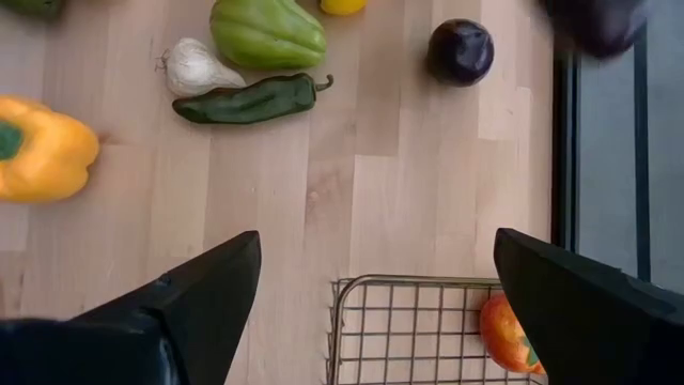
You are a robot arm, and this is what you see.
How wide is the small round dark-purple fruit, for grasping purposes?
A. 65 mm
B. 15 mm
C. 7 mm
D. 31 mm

A

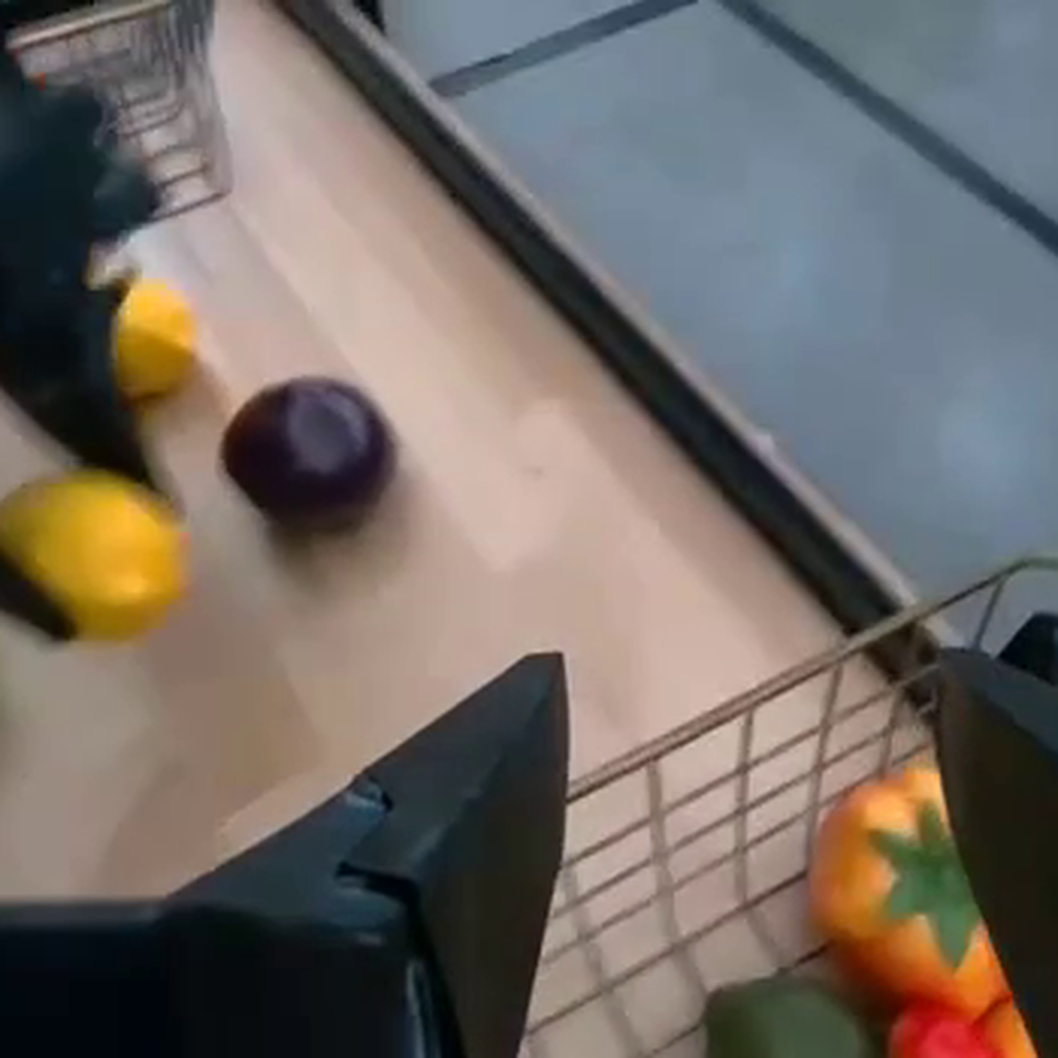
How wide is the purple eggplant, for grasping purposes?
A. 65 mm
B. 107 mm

A

